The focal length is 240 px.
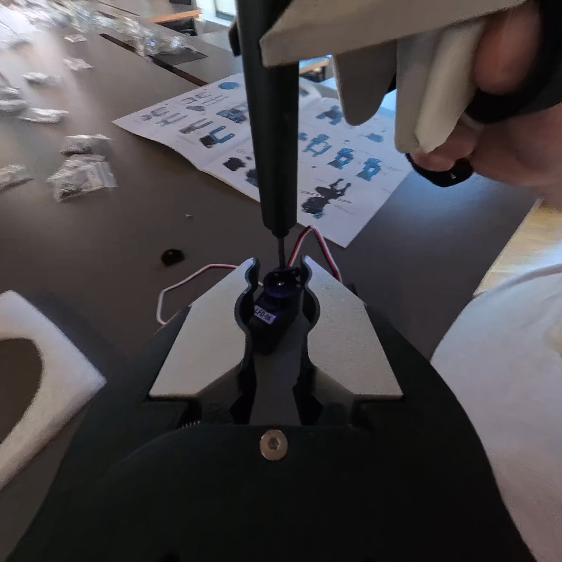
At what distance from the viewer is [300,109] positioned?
1.266 ft

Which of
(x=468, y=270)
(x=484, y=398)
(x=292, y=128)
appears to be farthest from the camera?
(x=468, y=270)

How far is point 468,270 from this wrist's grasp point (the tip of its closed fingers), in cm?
17.8

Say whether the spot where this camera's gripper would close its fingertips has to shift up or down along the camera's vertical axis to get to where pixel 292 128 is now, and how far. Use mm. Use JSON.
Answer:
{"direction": "up", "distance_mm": 36}

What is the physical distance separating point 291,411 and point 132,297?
154 millimetres

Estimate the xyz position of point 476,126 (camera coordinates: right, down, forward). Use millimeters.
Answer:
(95, -75, 114)

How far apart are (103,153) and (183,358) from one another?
1.227 ft

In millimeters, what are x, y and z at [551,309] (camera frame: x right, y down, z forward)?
(138, 15, 120)

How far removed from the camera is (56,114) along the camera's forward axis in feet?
1.219

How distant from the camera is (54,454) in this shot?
0.446 ft

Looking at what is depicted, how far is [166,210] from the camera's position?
0.833ft

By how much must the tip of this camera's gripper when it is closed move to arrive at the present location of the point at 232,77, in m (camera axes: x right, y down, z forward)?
(-0.096, -0.393, 0.319)

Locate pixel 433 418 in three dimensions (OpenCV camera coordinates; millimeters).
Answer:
(38, 34, 58)

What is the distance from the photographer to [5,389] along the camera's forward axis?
0.155 meters

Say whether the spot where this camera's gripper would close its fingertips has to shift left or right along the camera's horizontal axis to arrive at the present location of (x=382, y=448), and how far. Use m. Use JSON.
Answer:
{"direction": "right", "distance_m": 0.022}

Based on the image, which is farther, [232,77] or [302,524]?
[232,77]

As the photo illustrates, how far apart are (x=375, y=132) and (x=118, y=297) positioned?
1.288 ft

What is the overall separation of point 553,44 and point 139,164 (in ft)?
1.179

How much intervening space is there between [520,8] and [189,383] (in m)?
0.135

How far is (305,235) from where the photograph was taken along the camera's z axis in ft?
0.698

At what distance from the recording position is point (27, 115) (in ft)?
1.227

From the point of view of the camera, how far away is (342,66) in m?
0.096

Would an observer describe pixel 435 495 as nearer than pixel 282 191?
Yes

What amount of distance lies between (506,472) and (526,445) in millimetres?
14

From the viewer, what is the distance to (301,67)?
166.0 centimetres

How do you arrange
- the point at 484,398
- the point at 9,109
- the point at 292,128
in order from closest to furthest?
the point at 292,128, the point at 484,398, the point at 9,109

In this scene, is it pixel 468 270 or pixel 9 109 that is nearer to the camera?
pixel 468 270
